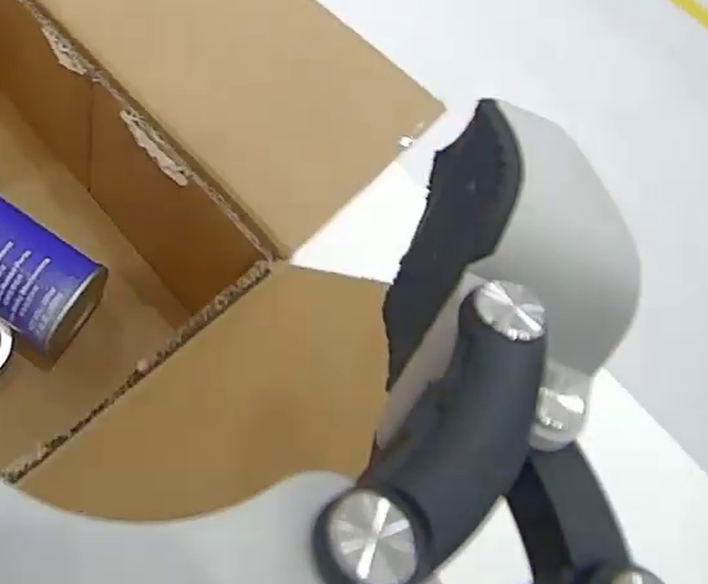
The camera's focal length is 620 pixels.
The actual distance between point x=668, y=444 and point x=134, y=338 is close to 0.404 m.
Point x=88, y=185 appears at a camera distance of 0.440 m.
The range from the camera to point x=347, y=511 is 0.068 m.
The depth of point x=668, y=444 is 0.560 m.
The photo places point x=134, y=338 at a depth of 0.431 m.
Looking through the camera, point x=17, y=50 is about 0.369 m away.
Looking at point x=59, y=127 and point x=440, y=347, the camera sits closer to point x=440, y=347.
